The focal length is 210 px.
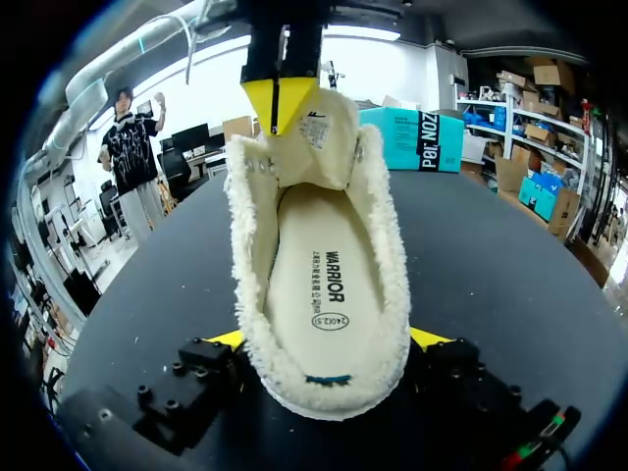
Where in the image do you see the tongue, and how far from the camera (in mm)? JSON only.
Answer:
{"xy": [316, 132], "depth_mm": 111}

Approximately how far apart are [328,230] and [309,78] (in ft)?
0.308

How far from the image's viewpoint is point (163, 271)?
172 millimetres

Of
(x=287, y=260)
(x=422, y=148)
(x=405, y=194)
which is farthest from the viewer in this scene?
(x=422, y=148)

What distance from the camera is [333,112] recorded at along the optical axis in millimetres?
103

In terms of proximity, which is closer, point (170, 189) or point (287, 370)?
point (287, 370)

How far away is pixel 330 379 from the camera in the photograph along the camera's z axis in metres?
0.063

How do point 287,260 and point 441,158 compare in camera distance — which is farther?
point 441,158

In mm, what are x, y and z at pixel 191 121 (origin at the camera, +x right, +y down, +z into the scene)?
(-2170, -2079, 2277)

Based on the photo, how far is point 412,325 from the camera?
11.4 centimetres

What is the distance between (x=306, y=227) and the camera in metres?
0.136

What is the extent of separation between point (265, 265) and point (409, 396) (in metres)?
0.099

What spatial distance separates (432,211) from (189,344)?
279 millimetres

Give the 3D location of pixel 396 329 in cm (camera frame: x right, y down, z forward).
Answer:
(2.4, 2.7, 6.5)

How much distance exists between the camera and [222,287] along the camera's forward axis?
0.151 meters

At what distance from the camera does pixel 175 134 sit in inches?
77.32

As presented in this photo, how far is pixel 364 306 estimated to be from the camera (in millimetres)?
98

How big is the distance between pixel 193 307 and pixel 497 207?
43.6 cm
